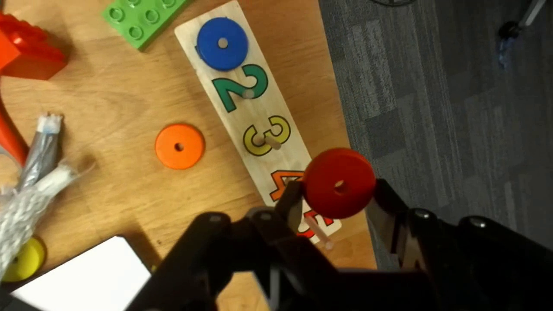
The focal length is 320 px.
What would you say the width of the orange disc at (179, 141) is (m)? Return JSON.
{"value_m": 0.038}
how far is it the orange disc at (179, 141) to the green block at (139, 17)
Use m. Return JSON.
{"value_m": 0.092}
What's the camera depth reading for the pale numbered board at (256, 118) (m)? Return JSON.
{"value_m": 0.259}
